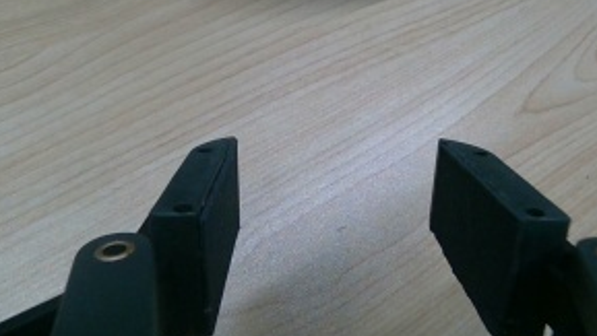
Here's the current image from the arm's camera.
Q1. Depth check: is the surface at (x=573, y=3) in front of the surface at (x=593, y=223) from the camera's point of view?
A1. No

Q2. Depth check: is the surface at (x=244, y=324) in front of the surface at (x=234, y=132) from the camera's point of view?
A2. Yes

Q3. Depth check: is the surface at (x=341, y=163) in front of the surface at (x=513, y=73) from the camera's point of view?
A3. Yes

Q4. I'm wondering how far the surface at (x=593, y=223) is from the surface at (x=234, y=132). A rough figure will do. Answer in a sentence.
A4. Measured in 3D, the distance from the surface at (x=234, y=132) to the surface at (x=593, y=223) is 12 cm.

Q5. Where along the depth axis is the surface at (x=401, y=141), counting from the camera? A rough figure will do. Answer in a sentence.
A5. The surface at (x=401, y=141) lies at roughly 15 cm from the camera.

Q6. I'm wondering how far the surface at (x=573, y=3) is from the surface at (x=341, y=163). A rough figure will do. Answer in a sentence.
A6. The 3D distance between the surface at (x=341, y=163) and the surface at (x=573, y=3) comes to 14 cm.

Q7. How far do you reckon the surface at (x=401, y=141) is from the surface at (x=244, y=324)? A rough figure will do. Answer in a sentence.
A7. The distance of the surface at (x=401, y=141) from the surface at (x=244, y=324) is about 8 cm.

